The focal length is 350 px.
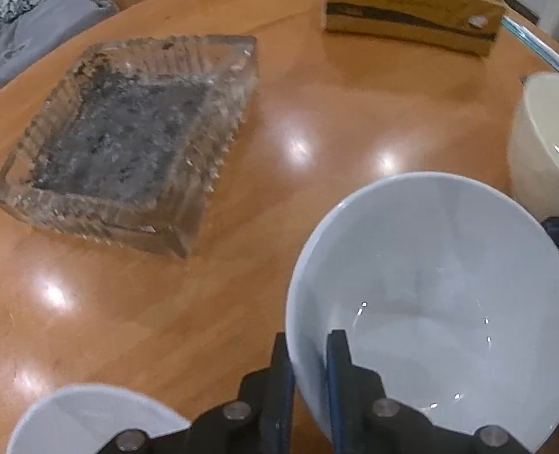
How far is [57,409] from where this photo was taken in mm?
100

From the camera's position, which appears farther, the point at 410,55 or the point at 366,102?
the point at 410,55

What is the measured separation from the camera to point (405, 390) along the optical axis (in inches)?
5.30

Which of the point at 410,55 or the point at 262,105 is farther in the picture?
the point at 410,55

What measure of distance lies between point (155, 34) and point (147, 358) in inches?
11.78

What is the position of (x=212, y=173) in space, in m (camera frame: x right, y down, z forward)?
(-0.038, -0.030, 0.196)

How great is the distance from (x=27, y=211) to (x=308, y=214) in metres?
0.17

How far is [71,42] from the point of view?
0.32 meters

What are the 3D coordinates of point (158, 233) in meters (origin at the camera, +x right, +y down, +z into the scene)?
(-0.056, 0.002, 0.156)

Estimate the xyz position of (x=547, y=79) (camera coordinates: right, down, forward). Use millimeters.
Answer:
(167, -99, 160)

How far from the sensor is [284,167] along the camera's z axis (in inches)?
8.35

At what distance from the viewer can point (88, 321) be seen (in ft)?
0.58

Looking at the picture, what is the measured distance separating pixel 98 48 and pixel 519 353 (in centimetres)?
33.8

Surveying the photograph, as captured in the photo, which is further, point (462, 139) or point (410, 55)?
point (410, 55)

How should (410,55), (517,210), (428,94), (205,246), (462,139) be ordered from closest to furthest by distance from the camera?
(517,210) → (205,246) → (462,139) → (428,94) → (410,55)

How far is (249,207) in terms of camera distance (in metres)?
0.20

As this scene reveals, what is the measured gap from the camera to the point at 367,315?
14.7cm

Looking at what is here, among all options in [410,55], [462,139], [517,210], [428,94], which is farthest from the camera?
[410,55]

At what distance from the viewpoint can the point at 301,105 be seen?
23.6 centimetres

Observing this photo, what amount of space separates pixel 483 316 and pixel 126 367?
180 mm

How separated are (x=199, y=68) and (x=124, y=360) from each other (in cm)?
19.4

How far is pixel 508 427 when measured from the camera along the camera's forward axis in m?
0.10

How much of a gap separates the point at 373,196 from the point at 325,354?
0.200 ft
